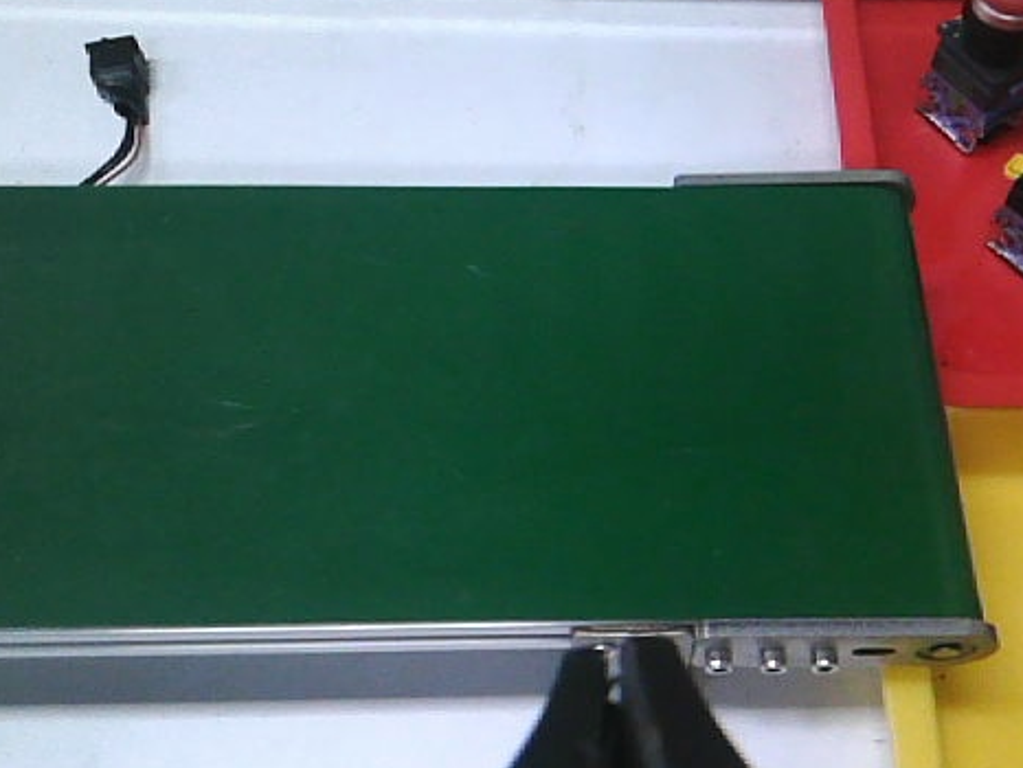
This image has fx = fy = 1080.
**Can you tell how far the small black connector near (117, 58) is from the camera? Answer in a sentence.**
The z-distance from the camera to the small black connector near (117, 58) is 0.454 m.

